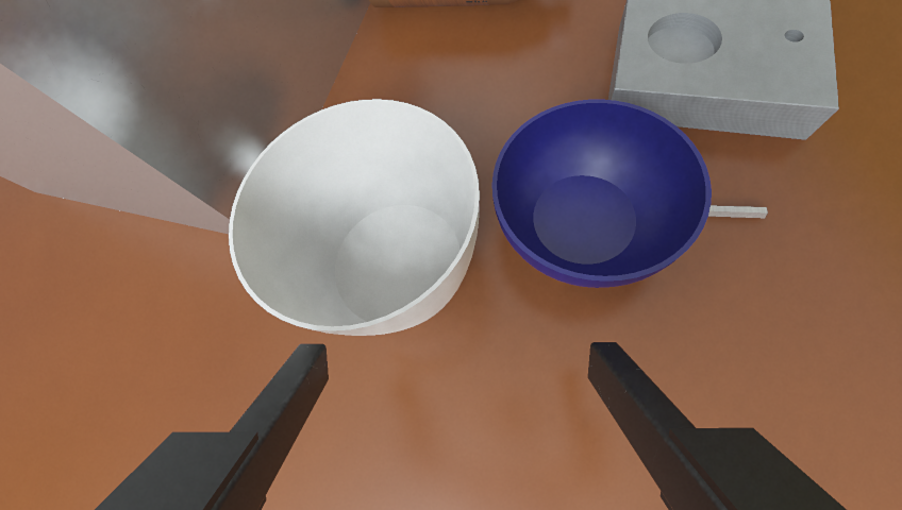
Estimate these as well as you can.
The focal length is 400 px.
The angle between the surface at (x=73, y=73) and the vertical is 0°.
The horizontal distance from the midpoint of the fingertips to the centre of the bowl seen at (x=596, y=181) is 10.2 cm.
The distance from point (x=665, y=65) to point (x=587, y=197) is 8.5 cm.
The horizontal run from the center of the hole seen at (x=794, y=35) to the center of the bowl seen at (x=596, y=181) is 15.0 cm.
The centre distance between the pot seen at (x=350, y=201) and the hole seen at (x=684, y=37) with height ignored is 20.6 cm.
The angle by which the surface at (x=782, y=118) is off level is 90°.
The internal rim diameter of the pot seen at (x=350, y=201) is 10.0 cm.
